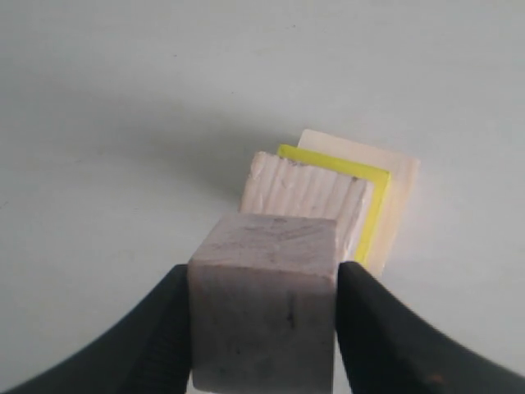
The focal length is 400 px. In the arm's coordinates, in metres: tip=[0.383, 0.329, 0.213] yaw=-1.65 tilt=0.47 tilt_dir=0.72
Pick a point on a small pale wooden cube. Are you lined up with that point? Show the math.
Small pale wooden cube: at (261, 272)
Where the gripper would land: (266, 295)
Gap right in the picture ≈ 0.005 m
Gap up in the picture ≈ 0.012 m
Picture right, in the arm's axes = (cos(yaw), sin(yaw)) = (cos(-1.65), sin(-1.65)) = (-0.079, -0.997)
Picture up, in the arm's axes = (-sin(yaw), cos(yaw)) = (0.997, -0.079)
Move = gap right × picture right + gap up × picture up = 0.005 × (-0.079, -0.997) + 0.012 × (0.997, -0.079) = (0.012, -0.006) m
New position = tip + move = (0.383, 0.329) + (0.012, -0.006) = (0.395, 0.323) m
Distance to move = √(0.012² + (-0.006)²) = 0.013 m
Lined up (within 0.02 m)? 0.013 < 0.02, so yes
